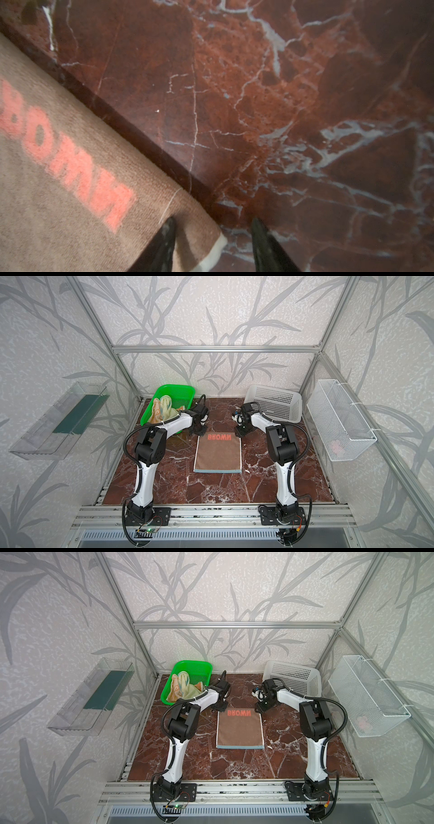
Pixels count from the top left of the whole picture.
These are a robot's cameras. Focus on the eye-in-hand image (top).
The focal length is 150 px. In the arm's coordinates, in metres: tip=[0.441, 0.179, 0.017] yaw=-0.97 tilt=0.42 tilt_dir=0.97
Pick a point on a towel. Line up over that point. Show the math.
Towel: pixel (70, 188)
Going straight down, the gripper lands at: (209, 224)
Error right in the image ≈ -0.100 m
Error up in the image ≈ 0.015 m
Image right, in the arm's axes = (cos(yaw), sin(yaw)) = (cos(-0.97), sin(-0.97)) = (0.565, -0.825)
Image up, in the arm's axes = (-sin(yaw), cos(yaw)) = (0.825, 0.565)
Move = error right × image right + error up × image up = -0.100 × (0.565, -0.825) + 0.015 × (0.825, 0.565) = (-0.044, 0.091) m
New position = tip + move = (0.441, 0.179) + (-0.044, 0.091) = (0.397, 0.270) m
Length of the move = √((-0.044)² + 0.091²) = 0.101 m
Lined up already (within 0.02 m)? 0.101 ≥ 0.02, so no
